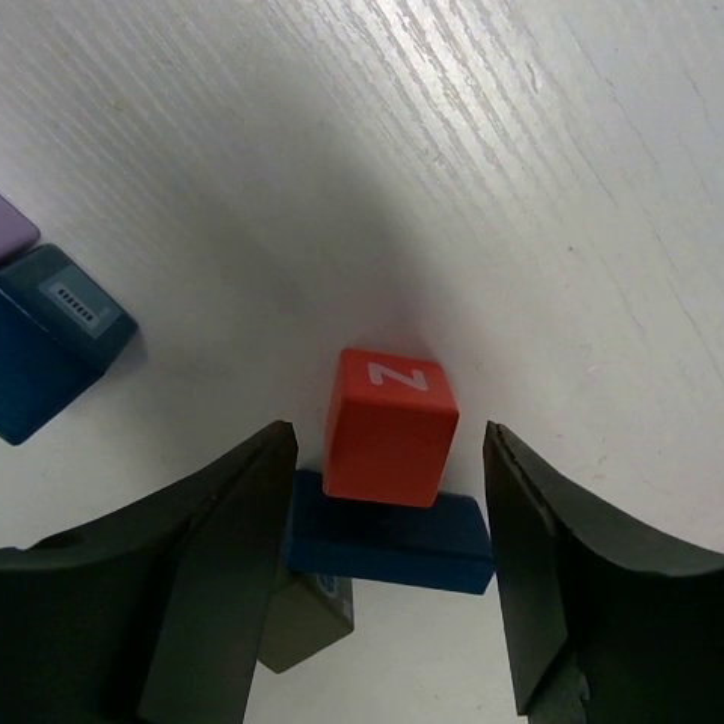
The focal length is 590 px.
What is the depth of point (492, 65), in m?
0.139
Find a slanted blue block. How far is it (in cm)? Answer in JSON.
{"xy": [32, 332], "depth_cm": 12.2}
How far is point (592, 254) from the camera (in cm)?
16.2
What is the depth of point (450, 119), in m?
0.143
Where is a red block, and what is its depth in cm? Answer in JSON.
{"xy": [391, 423], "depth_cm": 14.2}
